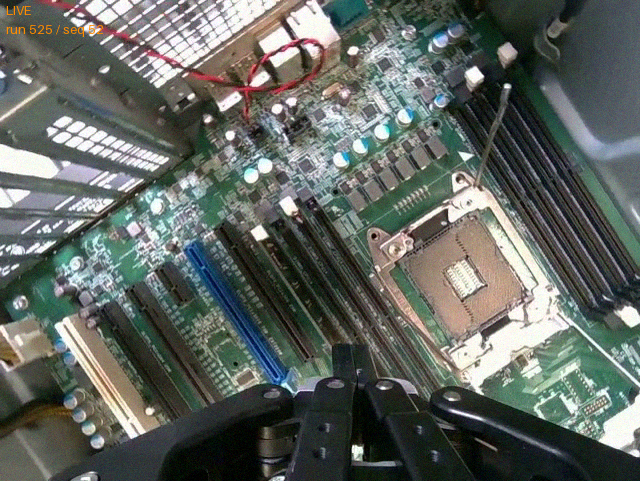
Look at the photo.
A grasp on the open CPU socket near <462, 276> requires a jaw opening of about 3.1 inches.
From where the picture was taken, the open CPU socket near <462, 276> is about 8.6 inches away.
